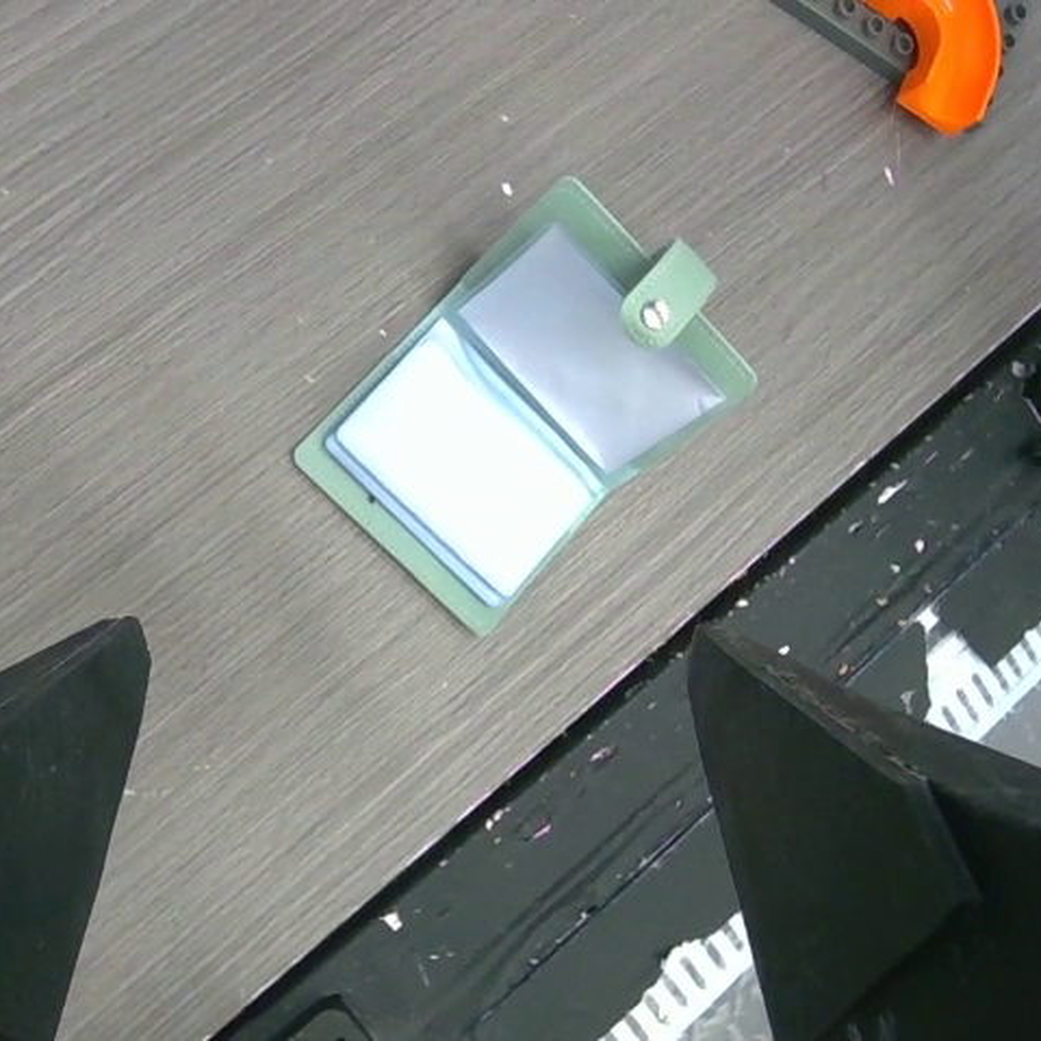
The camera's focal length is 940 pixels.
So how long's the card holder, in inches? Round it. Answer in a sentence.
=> It's about 6 inches long.
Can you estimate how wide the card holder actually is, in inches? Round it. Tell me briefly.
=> Something like 4 inches.
